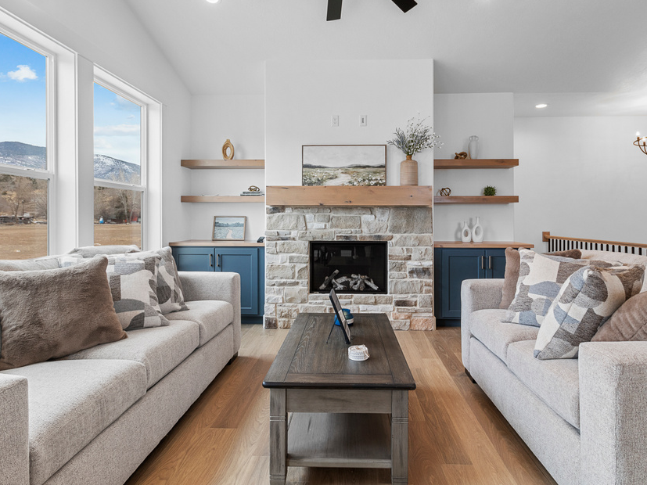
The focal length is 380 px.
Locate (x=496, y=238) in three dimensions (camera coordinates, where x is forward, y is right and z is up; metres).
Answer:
(4.47, 2.10, 0.04)

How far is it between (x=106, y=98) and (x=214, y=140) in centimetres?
145

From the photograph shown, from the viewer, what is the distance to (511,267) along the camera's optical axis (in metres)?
2.43

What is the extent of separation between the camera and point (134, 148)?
3.95 meters

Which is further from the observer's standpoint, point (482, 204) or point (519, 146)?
point (519, 146)

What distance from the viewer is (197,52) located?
3.99 m

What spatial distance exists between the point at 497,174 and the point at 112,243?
4251 millimetres

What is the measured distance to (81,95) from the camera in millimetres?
2932

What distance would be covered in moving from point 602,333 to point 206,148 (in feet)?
14.8

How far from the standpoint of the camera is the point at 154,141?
4135 millimetres

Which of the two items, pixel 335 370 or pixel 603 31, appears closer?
pixel 335 370

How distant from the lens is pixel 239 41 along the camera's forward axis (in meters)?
3.79

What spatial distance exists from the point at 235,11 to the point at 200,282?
8.15 feet

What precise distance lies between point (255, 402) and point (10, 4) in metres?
2.84

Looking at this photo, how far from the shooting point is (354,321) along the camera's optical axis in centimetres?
245

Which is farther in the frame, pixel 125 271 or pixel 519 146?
pixel 519 146

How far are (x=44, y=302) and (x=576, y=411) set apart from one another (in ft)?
7.27

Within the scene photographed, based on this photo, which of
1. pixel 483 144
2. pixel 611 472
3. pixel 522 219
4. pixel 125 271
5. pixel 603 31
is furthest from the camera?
pixel 522 219

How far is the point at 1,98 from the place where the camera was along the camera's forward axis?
2.47m

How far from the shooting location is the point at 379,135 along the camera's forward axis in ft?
12.9

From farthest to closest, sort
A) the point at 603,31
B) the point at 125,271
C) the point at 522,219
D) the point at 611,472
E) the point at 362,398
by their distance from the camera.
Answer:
the point at 522,219
the point at 603,31
the point at 125,271
the point at 362,398
the point at 611,472

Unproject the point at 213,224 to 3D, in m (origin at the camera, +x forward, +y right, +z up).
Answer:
(4.82, -1.37, 0.24)

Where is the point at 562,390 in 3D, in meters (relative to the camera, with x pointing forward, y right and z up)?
(1.40, 0.91, -0.56)
